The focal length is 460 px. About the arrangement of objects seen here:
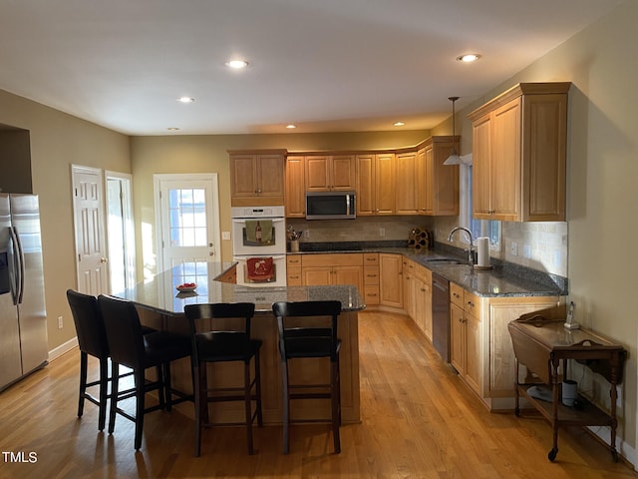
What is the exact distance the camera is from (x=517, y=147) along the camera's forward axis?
3223mm

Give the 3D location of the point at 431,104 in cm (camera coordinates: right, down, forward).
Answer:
(125, -150, 510)

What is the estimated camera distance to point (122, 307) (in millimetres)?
2811

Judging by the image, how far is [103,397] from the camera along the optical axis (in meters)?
3.19

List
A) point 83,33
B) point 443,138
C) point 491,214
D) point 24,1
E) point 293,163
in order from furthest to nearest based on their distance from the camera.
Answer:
point 293,163
point 443,138
point 491,214
point 83,33
point 24,1

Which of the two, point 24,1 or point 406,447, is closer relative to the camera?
point 24,1

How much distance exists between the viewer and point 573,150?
312cm

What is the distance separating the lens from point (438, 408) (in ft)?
11.1

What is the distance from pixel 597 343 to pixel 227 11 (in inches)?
112

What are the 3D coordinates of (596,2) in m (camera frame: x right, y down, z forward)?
(1.56, -1.33, 2.57)

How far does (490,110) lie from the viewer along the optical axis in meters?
3.66

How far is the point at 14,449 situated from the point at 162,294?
4.34 ft

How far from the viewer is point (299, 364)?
3.14 m

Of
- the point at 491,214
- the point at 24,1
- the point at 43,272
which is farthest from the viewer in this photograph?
the point at 43,272

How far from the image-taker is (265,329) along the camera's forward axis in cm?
315

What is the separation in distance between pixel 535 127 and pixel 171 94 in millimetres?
3207

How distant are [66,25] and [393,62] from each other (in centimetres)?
223

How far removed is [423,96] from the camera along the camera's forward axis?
4715 millimetres

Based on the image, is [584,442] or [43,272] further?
[43,272]

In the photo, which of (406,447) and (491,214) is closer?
(406,447)

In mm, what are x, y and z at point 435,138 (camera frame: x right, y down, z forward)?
(1412, -1230, 5574)

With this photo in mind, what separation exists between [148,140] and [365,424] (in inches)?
212

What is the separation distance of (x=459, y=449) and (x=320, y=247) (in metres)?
4.36
